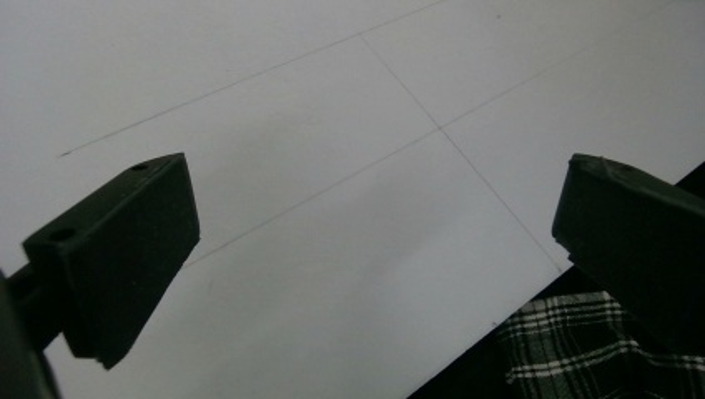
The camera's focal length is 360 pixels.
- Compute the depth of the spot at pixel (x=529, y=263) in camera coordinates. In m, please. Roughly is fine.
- It's about 0.20 m away.
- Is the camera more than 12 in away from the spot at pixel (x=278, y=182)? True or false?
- False
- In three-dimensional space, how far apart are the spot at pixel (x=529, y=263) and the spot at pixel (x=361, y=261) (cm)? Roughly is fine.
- Looks like 9 cm.
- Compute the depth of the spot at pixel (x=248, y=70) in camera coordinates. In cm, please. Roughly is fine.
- It's roughly 23 cm from the lens.
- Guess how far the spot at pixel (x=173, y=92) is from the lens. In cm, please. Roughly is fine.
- I'd say 22 cm.
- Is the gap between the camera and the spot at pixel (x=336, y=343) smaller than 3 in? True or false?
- False
